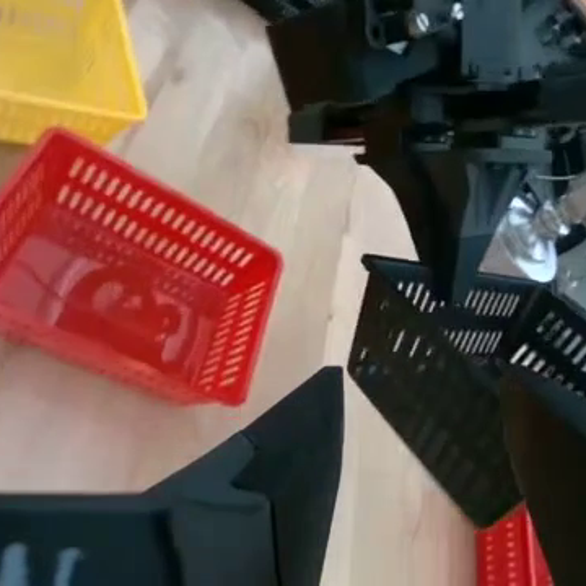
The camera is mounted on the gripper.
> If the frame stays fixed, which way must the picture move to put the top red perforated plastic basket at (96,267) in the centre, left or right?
right
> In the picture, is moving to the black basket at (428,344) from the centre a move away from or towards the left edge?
away from
